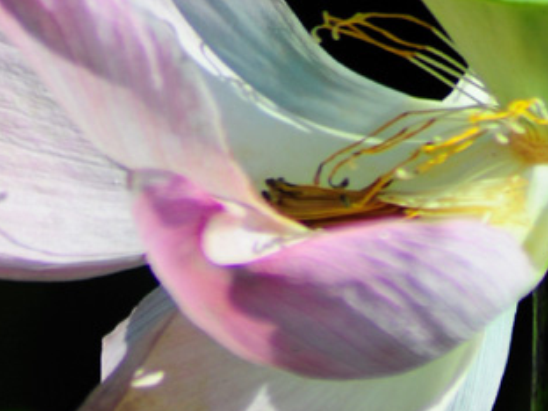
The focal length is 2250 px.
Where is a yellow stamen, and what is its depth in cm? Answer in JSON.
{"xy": [399, 44], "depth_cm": 41.0}
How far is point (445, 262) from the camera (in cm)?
33.7
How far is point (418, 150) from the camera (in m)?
0.384
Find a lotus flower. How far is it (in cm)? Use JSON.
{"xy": [230, 223], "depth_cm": 34.5}
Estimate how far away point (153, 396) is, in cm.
37.4
